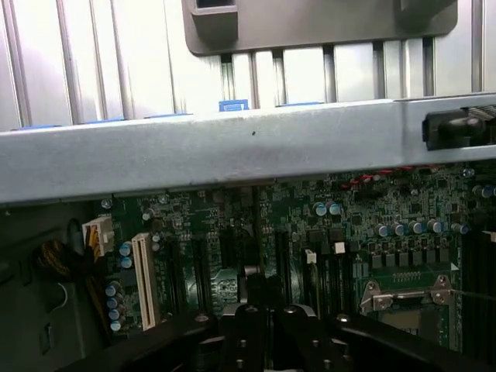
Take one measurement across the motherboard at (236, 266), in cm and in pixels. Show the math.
Physical size ≈ 27.2 cm
Endpoints: (107, 273), (461, 256)
Size in pixels = sqrt((461 - 107)^2 + (273 - 256)^2) = 354 px
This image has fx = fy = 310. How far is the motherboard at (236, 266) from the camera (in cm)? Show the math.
Depth = focal length * physical size / size in pixels = 310 * 27.2 / 354 = 23.8 cm
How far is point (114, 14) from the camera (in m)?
0.23
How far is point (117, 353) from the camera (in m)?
0.08
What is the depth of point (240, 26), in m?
0.23
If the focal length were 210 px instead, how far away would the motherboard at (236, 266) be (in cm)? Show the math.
Depth = focal length * physical size / size in pixels = 210 * 27.2 / 354 = 16.1 cm
